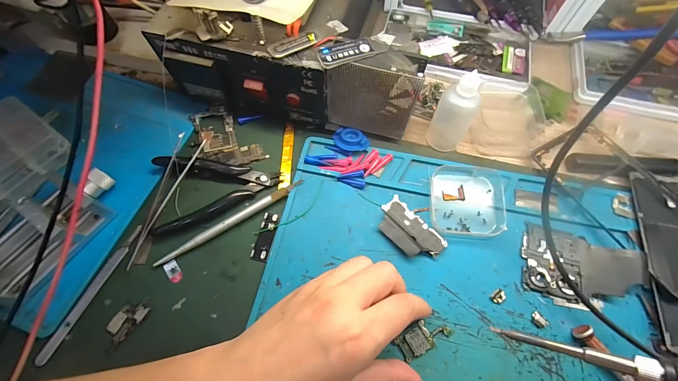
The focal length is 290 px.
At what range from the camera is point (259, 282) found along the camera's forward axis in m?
0.24

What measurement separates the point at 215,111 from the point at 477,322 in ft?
1.05

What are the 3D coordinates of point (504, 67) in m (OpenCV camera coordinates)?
(0.195, -0.146, 0.342)

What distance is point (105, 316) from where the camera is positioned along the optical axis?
232 millimetres

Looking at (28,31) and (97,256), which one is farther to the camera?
(28,31)

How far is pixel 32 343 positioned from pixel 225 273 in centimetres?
13.7

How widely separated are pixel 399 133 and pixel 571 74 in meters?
0.23

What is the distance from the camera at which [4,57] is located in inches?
12.89

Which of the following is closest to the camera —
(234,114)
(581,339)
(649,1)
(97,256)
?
(581,339)

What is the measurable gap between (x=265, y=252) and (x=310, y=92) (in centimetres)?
14.7

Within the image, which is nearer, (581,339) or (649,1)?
(581,339)

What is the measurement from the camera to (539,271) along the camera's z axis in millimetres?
242

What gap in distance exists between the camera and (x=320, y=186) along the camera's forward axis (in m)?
0.28

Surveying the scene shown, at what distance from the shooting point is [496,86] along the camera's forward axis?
33.0cm

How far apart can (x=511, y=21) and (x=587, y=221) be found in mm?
251

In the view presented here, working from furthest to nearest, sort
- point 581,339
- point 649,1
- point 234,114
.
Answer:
point 649,1, point 234,114, point 581,339

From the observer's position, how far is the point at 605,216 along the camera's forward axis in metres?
0.26

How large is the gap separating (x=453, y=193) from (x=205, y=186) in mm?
237

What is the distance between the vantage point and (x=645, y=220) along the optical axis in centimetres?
25.5

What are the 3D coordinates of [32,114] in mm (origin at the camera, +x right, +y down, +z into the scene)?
(-306, -76, 289)

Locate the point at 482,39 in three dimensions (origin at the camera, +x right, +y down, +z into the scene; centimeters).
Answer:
(18.0, -19.0, 36.4)

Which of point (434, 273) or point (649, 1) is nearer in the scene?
point (434, 273)

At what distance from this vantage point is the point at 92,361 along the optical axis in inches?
8.65
